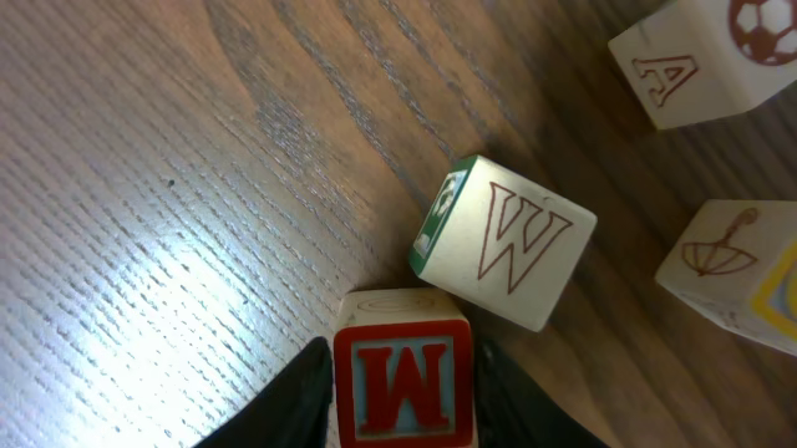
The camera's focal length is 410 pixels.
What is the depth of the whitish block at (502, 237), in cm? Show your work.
Physical span ~ 2.8 cm
Edge pixels: (471, 300), (530, 182)
Apparent span = sqrt((530 - 471)**2 + (300 - 182)**2) = 132 px
Depth = focal length * physical span / apparent span = 410 * 2.8 / 132 = 8.7 cm
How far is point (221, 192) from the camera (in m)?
0.11
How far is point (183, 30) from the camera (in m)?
0.11
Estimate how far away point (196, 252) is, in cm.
11.2
